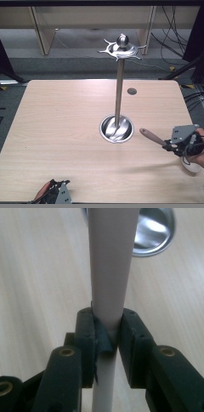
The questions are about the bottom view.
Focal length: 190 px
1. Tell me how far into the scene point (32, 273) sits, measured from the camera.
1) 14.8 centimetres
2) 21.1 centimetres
2
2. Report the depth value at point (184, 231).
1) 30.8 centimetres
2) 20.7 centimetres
1
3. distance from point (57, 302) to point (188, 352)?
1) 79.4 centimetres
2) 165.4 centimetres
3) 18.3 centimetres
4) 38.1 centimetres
3
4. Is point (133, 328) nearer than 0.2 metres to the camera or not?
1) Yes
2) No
1
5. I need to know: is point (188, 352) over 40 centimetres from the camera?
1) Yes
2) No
2
